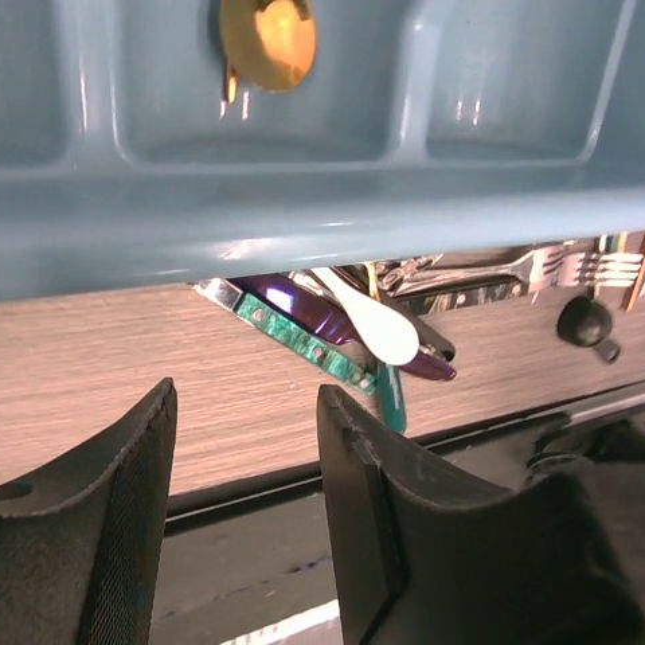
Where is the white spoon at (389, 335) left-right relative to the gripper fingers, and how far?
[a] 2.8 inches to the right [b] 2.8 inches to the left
[a]
